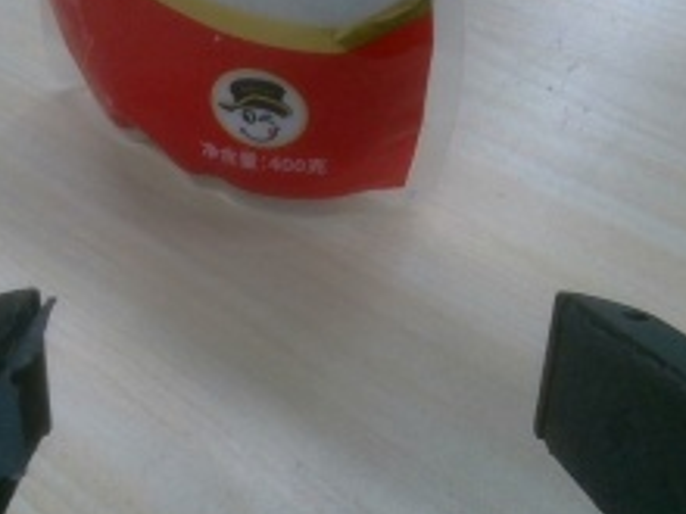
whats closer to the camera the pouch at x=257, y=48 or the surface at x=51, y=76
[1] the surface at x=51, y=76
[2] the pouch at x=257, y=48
2
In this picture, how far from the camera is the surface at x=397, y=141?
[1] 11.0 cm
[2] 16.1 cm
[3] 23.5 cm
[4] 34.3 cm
2
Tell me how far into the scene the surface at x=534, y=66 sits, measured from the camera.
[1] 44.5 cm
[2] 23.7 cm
2
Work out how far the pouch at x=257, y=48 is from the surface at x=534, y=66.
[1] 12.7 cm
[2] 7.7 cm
1
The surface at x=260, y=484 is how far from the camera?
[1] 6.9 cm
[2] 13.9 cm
2
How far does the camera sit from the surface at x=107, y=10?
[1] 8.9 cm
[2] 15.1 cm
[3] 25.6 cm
2
